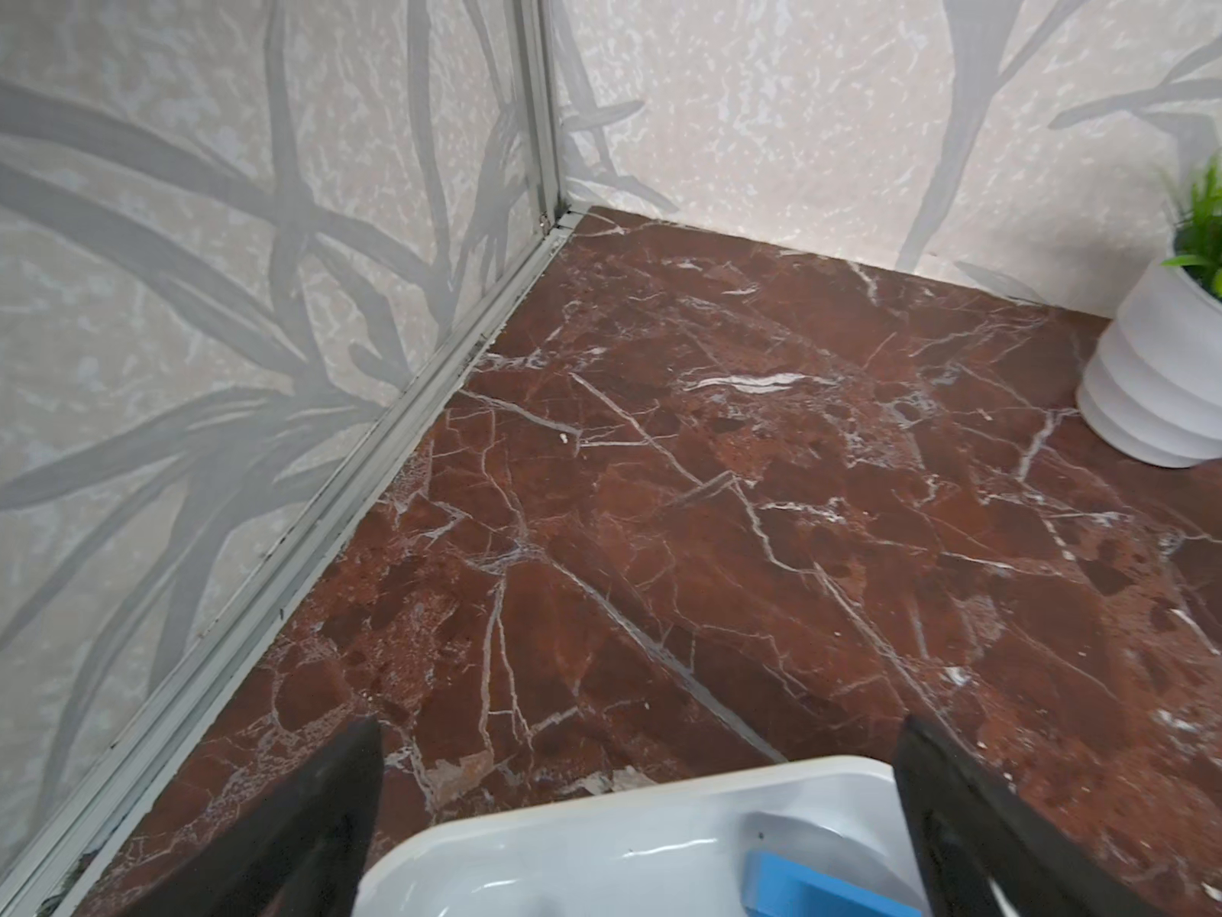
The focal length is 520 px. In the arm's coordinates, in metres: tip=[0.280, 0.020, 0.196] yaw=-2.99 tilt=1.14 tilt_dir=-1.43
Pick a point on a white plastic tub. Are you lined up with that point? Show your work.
White plastic tub: pixel (648, 851)
Spot straight below the gripper: (627, 833)
Gap right in the image ≈ 0.009 m
Gap up in the image ≈ -0.004 m
Image right, in the arm's axes = (cos(yaw), sin(yaw)) = (cos(-2.99), sin(-2.99)) = (-0.989, -0.151)
Image up, in the arm's axes = (-sin(yaw), cos(yaw)) = (0.151, -0.989)
Move = gap right * image right + gap up * image up = 0.009 * (-0.989, -0.151) + (-0.004) * (0.151, -0.989) = (-0.010, 0.003) m
New position = tip + move = (0.280, 0.020) + (-0.010, 0.003) = (0.270, 0.023) m
Length of the move = sqrt((-0.010)^2 + 0.003^2) = 0.010 m
Lined up (within 0.02 m)? 0.010 < 0.02, so yes
